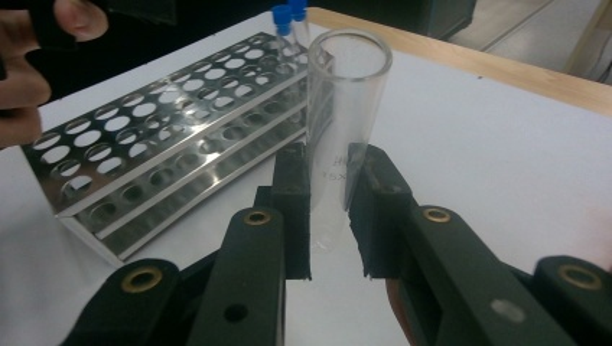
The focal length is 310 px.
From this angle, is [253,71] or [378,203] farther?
[253,71]

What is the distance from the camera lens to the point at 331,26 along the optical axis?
0.538 metres

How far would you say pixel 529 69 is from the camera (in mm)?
409

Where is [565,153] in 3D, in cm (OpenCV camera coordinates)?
(23.1, -1.7, 27.7)

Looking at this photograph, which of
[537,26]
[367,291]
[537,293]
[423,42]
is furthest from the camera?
[537,26]

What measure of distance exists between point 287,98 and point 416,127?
0.135 meters

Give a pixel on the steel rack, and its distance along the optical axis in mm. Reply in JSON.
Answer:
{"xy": [166, 136], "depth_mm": 230}

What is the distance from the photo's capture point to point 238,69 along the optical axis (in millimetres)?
285

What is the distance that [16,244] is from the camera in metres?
0.266

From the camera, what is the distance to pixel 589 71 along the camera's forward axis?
47.37 inches

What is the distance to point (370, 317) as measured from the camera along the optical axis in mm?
199

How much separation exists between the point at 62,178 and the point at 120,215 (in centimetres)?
4.3

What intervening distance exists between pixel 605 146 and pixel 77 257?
0.462 meters

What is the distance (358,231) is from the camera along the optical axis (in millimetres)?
90

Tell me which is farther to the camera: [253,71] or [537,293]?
[253,71]

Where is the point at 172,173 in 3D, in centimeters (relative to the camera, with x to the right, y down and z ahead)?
(-10.5, 0.1, 24.7)

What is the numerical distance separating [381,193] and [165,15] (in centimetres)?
16.3

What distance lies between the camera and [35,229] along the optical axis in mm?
274
